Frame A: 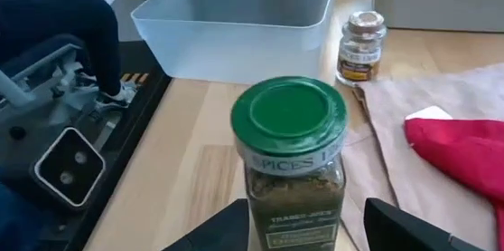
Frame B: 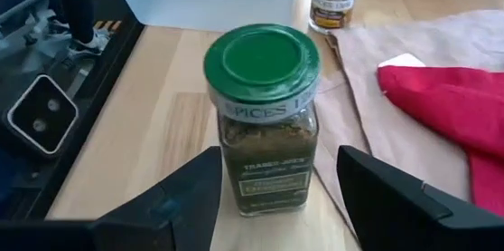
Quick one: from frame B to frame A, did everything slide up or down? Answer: down
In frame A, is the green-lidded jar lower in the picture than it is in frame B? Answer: yes
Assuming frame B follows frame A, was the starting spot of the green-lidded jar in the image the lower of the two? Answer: yes
